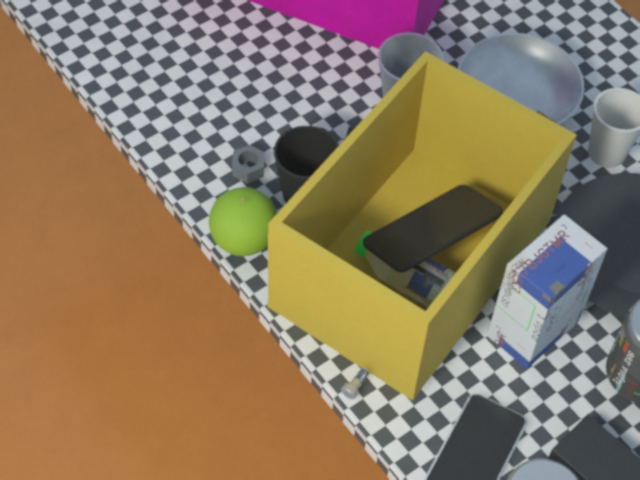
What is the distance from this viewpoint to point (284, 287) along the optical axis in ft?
4.895

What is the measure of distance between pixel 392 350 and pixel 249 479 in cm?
76.1

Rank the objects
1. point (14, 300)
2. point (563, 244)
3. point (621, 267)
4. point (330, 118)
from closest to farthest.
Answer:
1. point (563, 244)
2. point (621, 267)
3. point (330, 118)
4. point (14, 300)

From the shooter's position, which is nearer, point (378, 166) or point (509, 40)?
point (378, 166)

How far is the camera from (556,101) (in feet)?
5.667

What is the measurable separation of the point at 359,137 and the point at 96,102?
15.83 inches

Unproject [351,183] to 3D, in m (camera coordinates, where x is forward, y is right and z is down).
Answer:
(1.544, 0.036, -0.064)

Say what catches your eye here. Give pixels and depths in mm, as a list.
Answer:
- box (545, 291): 1396 mm
- nut (248, 171): 1634 mm

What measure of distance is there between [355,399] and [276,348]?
2.552 feet

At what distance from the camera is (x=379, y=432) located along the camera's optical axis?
147.1 cm

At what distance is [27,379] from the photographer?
2213 mm

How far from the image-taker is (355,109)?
1.719m

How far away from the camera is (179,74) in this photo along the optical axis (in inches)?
68.52

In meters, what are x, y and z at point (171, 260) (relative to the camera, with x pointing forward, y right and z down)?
(2.350, -0.258, 0.036)

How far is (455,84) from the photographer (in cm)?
154.4

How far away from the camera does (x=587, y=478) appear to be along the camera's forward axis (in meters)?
1.419

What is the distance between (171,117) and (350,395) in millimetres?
447

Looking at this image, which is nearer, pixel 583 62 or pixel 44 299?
pixel 583 62
